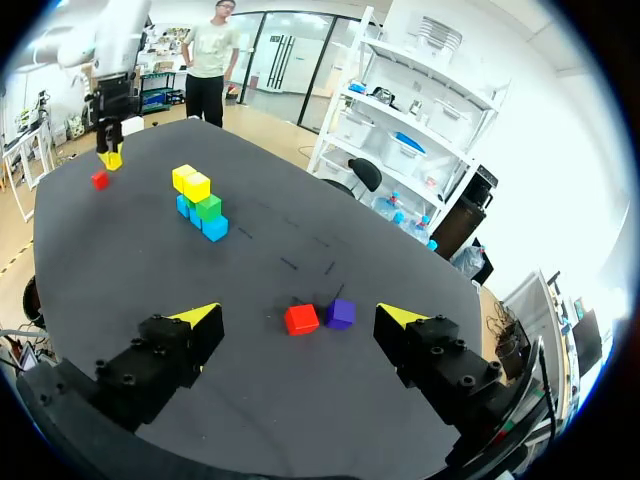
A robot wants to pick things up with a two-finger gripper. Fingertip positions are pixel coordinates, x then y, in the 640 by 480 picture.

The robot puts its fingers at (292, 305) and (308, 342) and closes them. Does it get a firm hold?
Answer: Yes

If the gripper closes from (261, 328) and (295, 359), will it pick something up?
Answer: No

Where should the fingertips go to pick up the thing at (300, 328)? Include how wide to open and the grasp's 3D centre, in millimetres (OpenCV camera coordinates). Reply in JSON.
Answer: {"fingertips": [[283, 309], [315, 336]], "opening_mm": 56, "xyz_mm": [-8, 116, 254]}

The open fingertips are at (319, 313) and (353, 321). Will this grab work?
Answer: Yes

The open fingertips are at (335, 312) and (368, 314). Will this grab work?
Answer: No

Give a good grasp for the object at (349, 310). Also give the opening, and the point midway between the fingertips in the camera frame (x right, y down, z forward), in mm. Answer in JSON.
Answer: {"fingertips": [[333, 342], [339, 295]], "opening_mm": 76, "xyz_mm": [43, 118, 275]}

